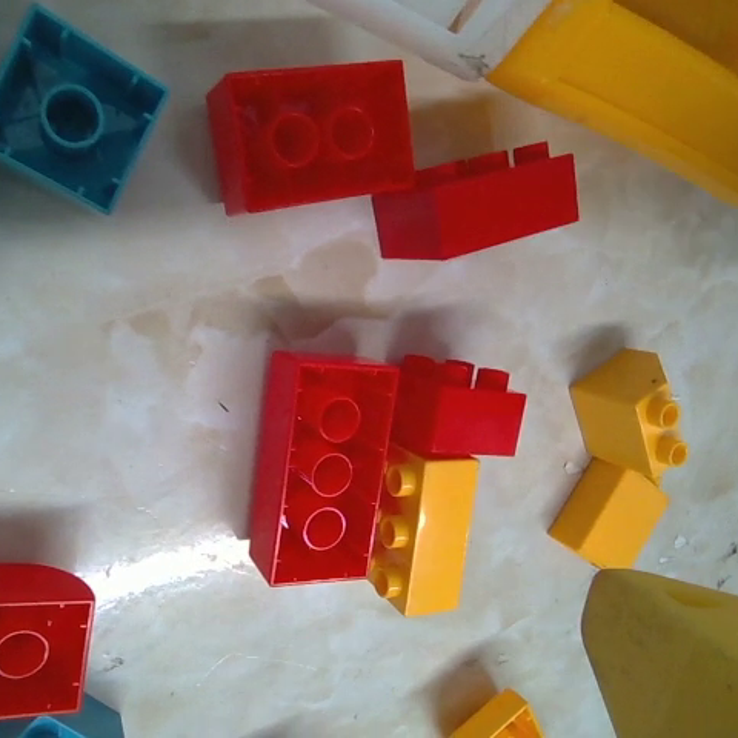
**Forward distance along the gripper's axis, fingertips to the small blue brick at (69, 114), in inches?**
3.0 in

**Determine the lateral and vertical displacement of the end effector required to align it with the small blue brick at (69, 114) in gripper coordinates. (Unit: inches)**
left by 1.9 in and up by 2.6 in

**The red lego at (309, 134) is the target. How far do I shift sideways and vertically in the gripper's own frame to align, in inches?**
right by 0.2 in and up by 2.3 in

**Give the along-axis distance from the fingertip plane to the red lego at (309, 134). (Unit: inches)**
3.6 in

